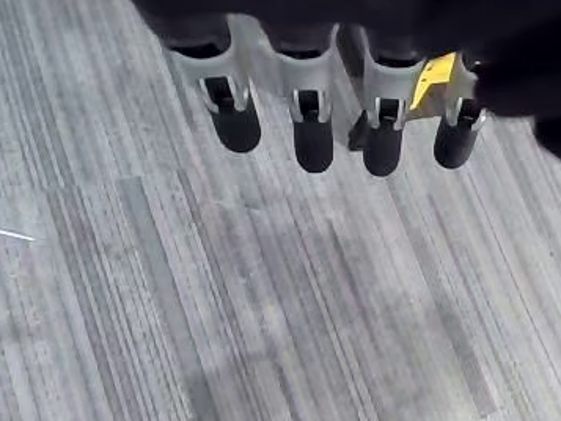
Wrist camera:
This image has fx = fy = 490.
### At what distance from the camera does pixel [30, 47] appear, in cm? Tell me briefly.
The z-distance from the camera to pixel [30, 47] is 71cm.

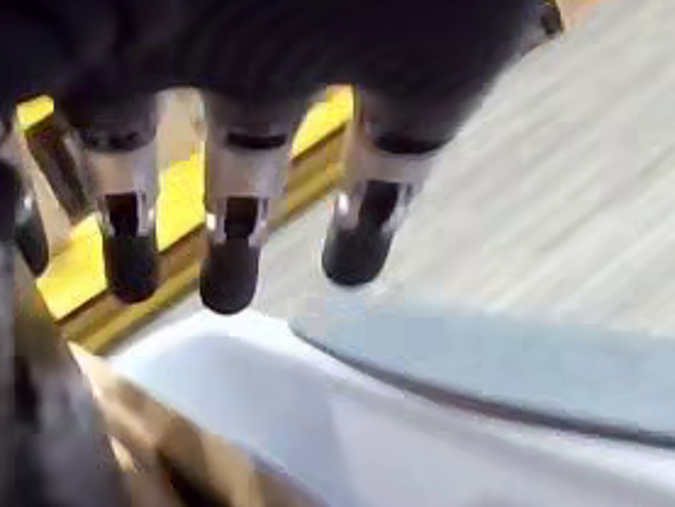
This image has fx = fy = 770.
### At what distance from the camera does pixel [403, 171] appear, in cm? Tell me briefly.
The z-distance from the camera to pixel [403, 171] is 14cm.

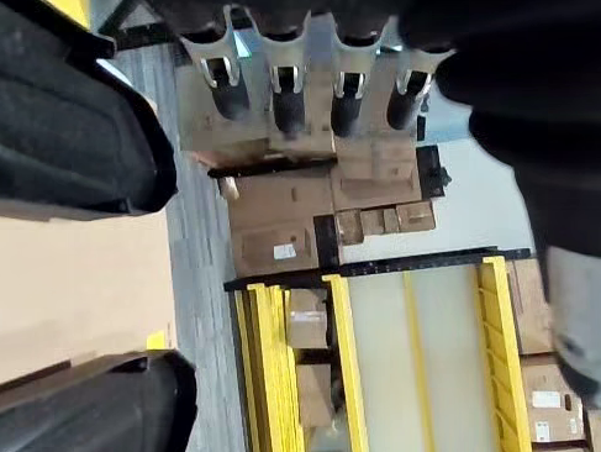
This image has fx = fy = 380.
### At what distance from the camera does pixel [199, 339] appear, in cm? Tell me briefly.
The z-distance from the camera to pixel [199, 339] is 135cm.

